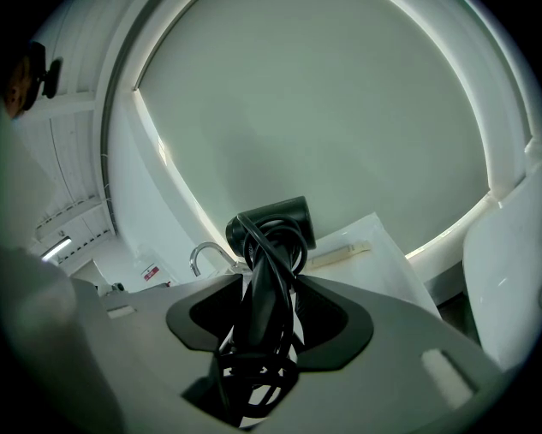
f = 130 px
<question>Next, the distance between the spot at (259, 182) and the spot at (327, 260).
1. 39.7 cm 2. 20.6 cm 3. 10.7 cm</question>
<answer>1</answer>
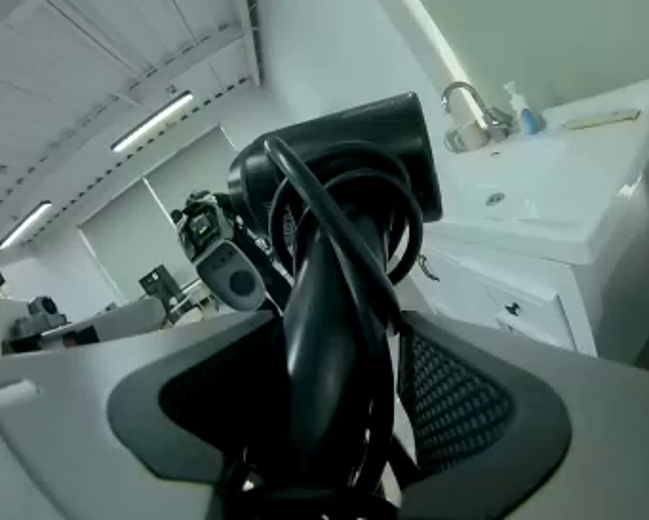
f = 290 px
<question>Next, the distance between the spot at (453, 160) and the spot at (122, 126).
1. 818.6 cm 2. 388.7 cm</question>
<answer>2</answer>
